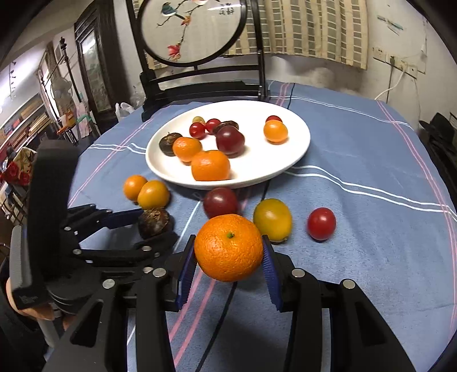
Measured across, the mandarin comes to 1.7 in.
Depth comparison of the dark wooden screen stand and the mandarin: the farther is the dark wooden screen stand.
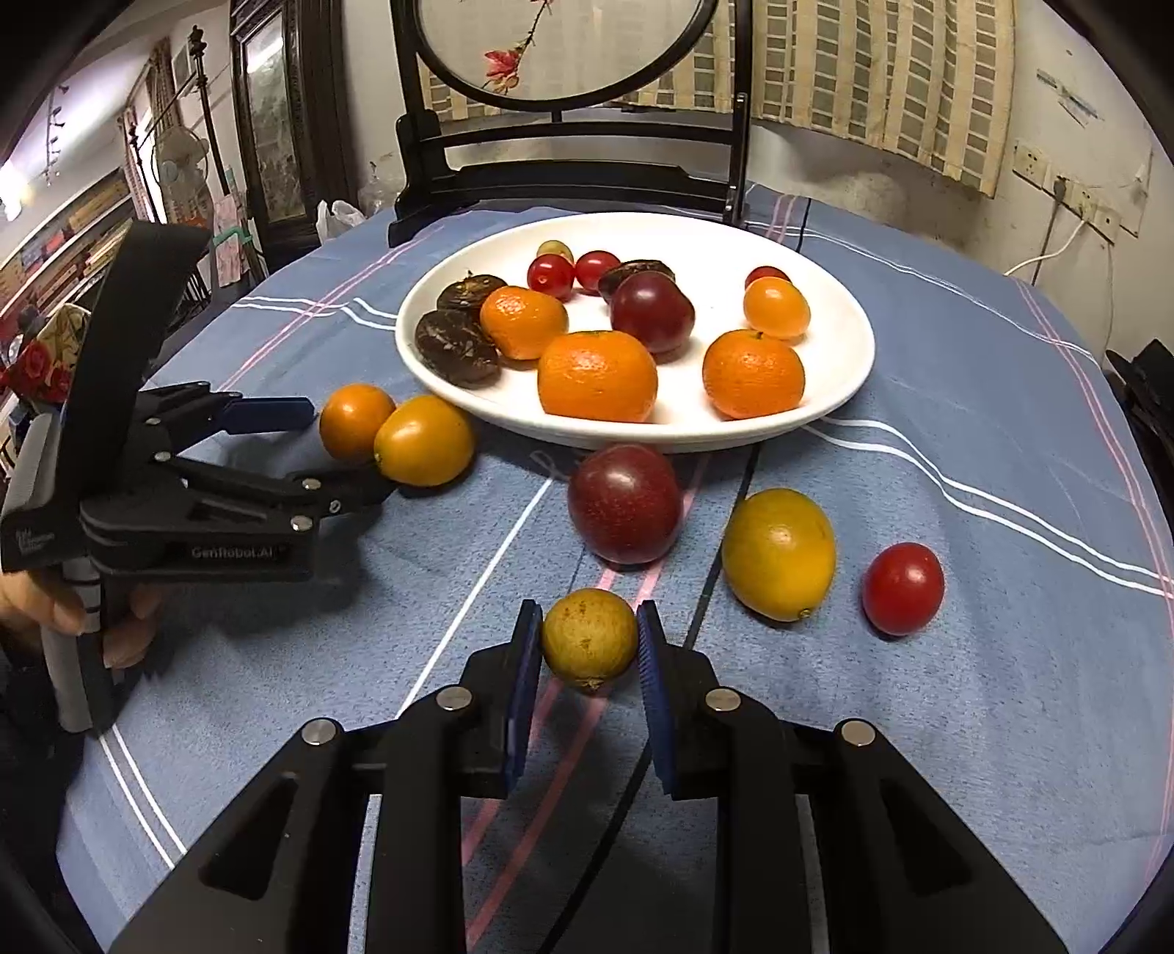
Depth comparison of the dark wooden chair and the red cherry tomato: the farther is the dark wooden chair.
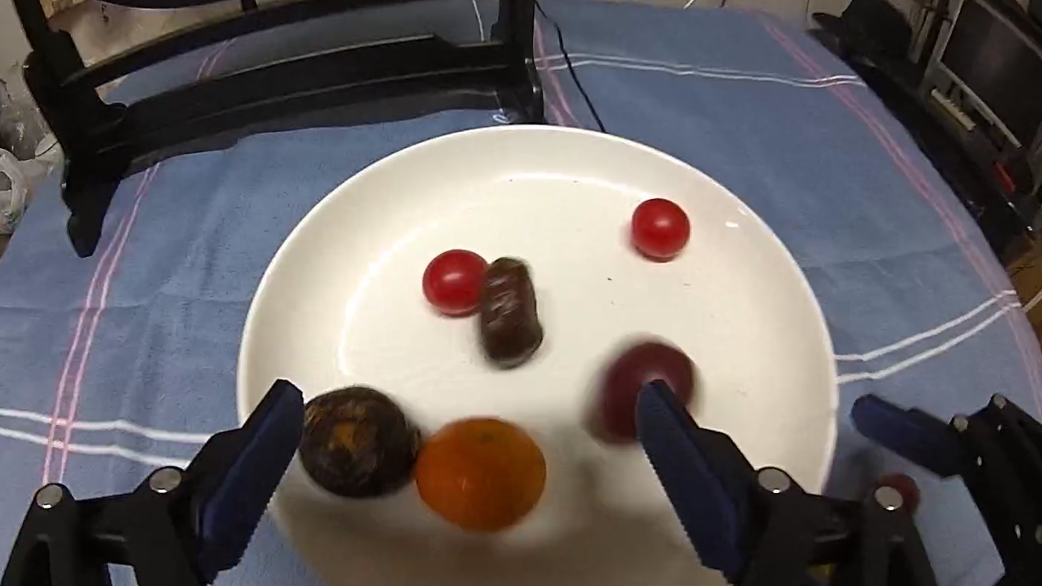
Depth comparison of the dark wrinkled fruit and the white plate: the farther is the white plate.
